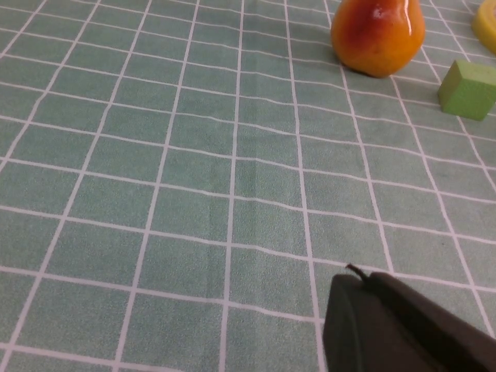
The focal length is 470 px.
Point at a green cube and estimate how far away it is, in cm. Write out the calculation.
Location: (470, 90)
Edge pixels: (464, 117), (477, 63)
Apparent span = √((477 - 464)² + (117 - 63)²) = 56 px
Actual span ≈ 4.8 cm
Distance = focal length × actual span / apparent span = 470 × 4.8 / 56 = 40.3 cm
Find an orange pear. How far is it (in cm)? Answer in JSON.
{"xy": [378, 35], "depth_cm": 40.2}
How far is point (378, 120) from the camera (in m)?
0.401
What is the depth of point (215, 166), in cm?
32.8
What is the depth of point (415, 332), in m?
0.091
